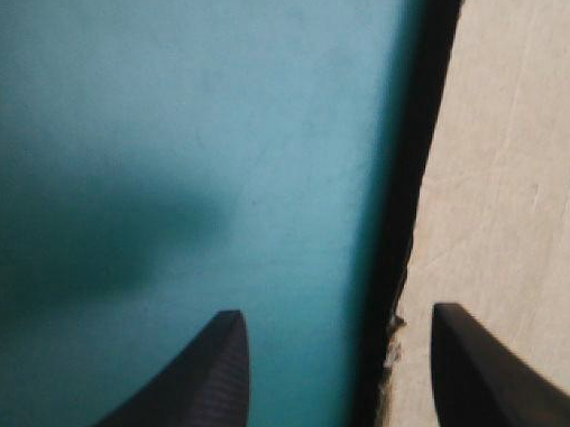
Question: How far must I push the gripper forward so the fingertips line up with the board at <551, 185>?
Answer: 11.5 cm

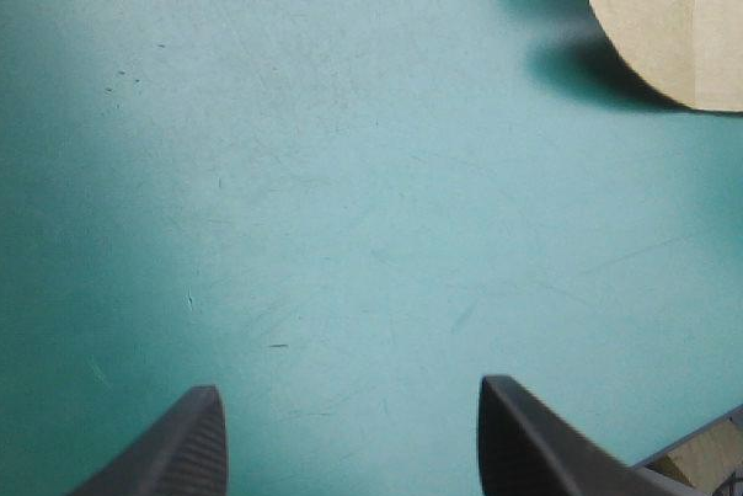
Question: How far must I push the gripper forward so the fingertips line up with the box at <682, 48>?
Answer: 27.6 cm

